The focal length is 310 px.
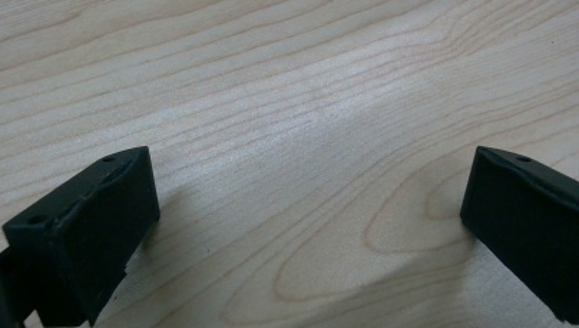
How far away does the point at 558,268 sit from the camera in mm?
64

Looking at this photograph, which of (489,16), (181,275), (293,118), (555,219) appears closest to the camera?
(555,219)

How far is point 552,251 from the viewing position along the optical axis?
65 millimetres

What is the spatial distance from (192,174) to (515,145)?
0.126m

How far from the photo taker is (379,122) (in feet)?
0.412

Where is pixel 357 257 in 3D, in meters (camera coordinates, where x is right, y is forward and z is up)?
(0.023, 0.106, -0.032)

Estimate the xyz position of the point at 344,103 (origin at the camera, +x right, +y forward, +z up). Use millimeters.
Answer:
(23, 128, 25)

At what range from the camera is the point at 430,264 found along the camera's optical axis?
106mm

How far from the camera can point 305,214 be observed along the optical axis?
112 millimetres

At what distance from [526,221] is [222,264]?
0.086 m

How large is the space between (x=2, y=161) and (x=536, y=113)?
0.697ft

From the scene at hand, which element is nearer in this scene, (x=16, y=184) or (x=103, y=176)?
(x=103, y=176)

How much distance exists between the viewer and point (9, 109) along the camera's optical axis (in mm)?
124

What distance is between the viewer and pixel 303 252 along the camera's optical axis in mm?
107

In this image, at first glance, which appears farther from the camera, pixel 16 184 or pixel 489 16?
pixel 489 16

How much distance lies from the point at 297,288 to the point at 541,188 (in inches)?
2.85

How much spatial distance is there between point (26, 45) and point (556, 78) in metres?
0.233

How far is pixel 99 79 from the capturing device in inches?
5.14

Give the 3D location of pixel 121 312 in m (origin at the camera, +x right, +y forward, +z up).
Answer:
(-0.054, 0.098, -0.048)

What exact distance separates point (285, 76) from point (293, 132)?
27mm

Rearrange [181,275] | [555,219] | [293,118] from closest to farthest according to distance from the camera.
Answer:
[555,219]
[181,275]
[293,118]

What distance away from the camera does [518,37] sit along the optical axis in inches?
5.64

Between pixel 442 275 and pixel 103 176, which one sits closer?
pixel 103 176
